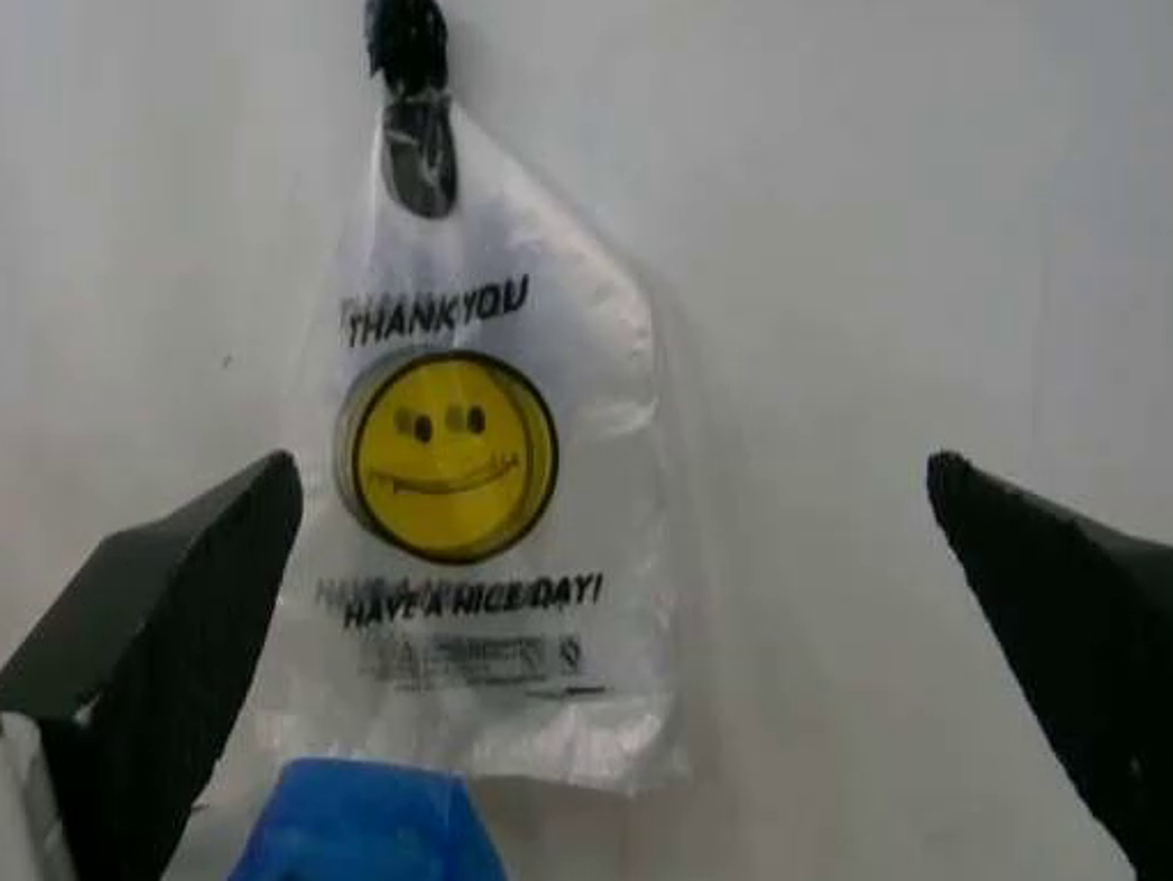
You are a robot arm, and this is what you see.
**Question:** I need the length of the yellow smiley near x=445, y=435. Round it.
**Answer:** 17 cm

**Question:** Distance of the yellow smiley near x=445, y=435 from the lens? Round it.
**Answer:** 55 cm

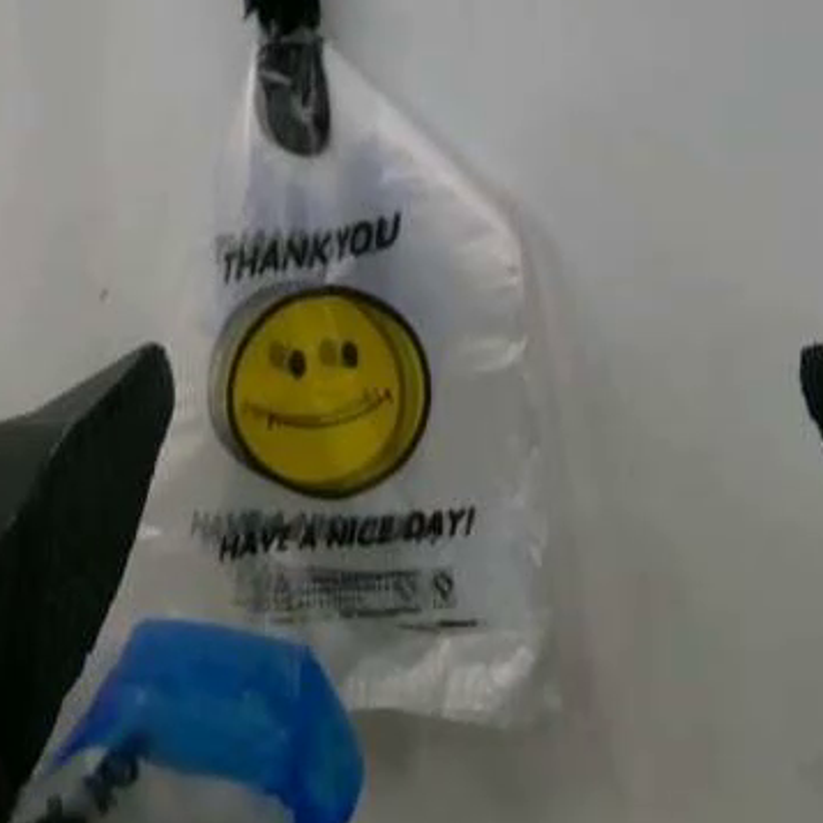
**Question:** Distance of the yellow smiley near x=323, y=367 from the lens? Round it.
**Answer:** 55 cm

